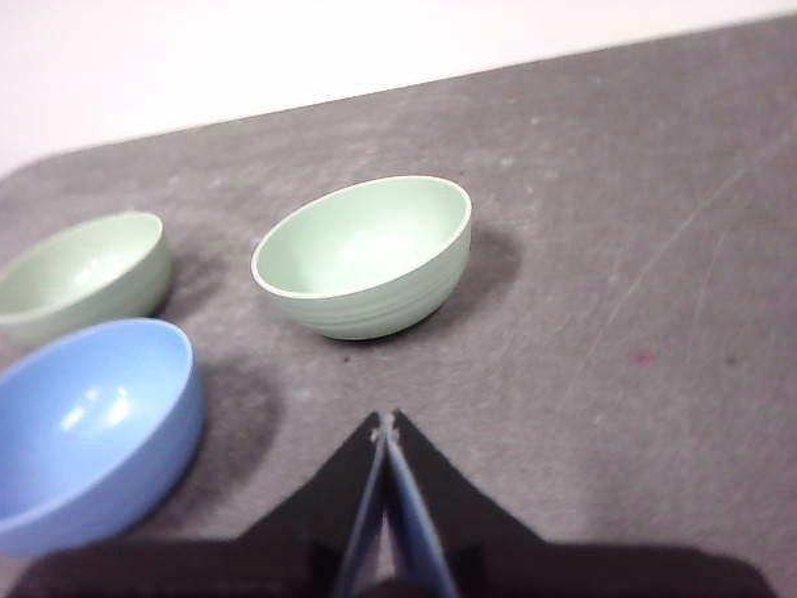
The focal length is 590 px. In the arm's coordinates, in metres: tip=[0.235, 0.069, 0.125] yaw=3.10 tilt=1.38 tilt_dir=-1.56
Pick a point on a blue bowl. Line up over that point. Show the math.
Blue bowl: at (75, 434)
Going straight down, the gripper lands: below the image
Offset right in the image ≈ -0.215 m
Offset up in the image ≈ 0.156 m
Image right, in the arm's axes = (cos(yaw), sin(yaw)) = (cos(3.10), sin(3.10)) = (-0.999, 0.042)
Image up, in the arm's axes = (-sin(yaw), cos(yaw)) = (-0.042, -0.999)
Move = offset right × image right + offset up × image up = -0.215 × (-0.999, 0.042) + 0.156 × (-0.042, -0.999) = (0.208, -0.165) m
New position = tip + move = (0.235, 0.069) + (0.208, -0.165) = (0.443, -0.096) m
Length of the move = √(0.208² + (-0.165)²) = 0.265 m
Lined up to begin with (within 0.02 m)? 0.265 ≥ 0.02, so no
